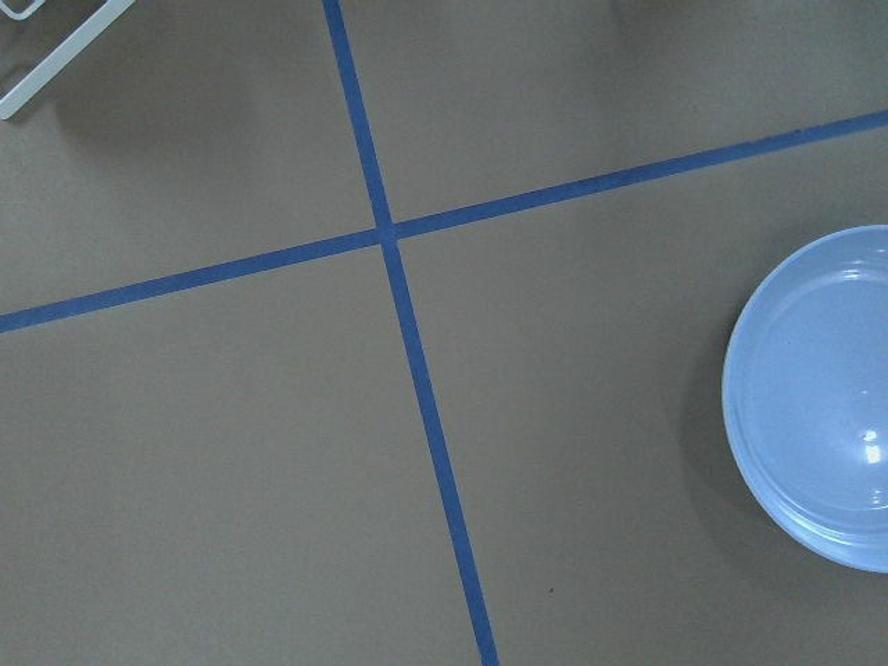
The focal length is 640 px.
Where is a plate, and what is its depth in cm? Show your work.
Pixel: (806, 361)
Edges: (805, 247), (805, 544)
Size in pixels = 544 - 247 = 297 px
Physical size: about 17.3 cm
Distance from the camera = focal length * physical size / size in pixels = 640 * 17.3 / 297 = 37.3 cm
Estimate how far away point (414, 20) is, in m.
0.403
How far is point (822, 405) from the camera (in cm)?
39.8
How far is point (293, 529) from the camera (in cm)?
38.1
